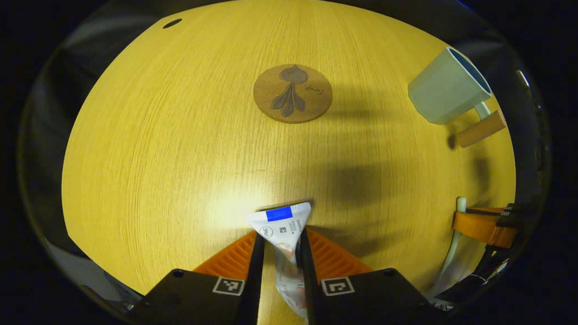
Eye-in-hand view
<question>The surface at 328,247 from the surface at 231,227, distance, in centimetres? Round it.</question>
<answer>8</answer>
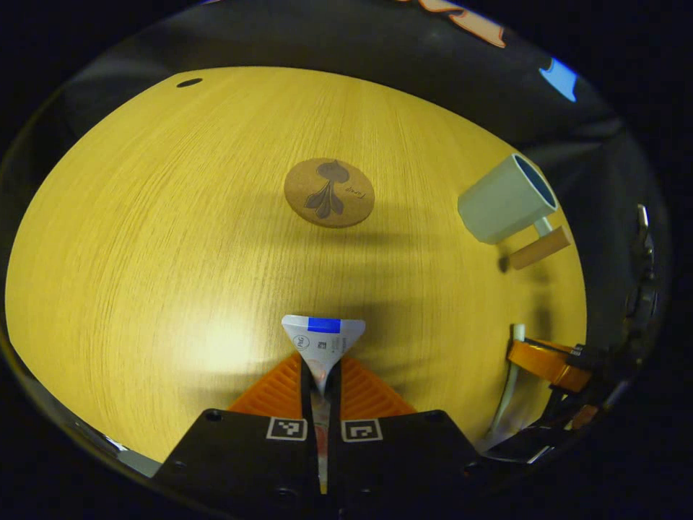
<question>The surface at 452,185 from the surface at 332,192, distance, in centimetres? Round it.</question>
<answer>18</answer>
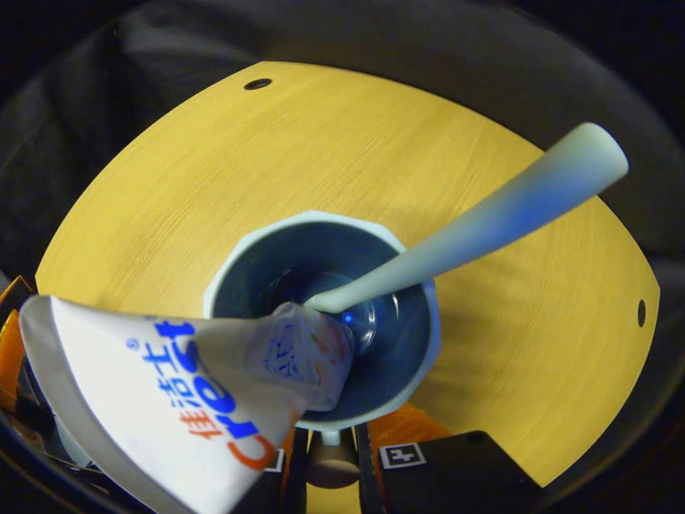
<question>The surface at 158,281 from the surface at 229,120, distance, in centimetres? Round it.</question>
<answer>29</answer>
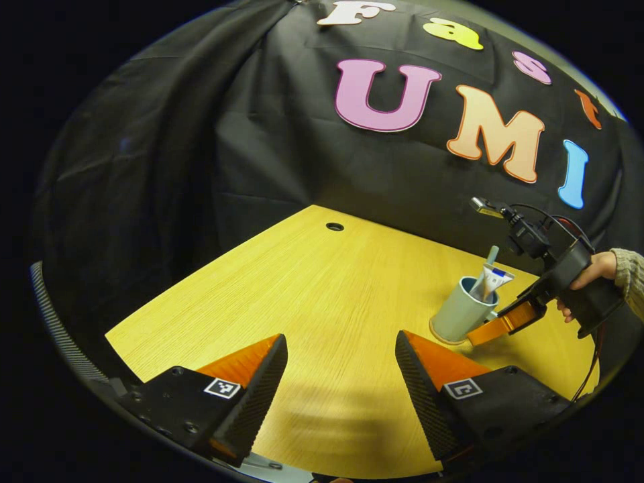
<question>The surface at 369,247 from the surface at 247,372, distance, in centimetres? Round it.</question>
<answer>49</answer>
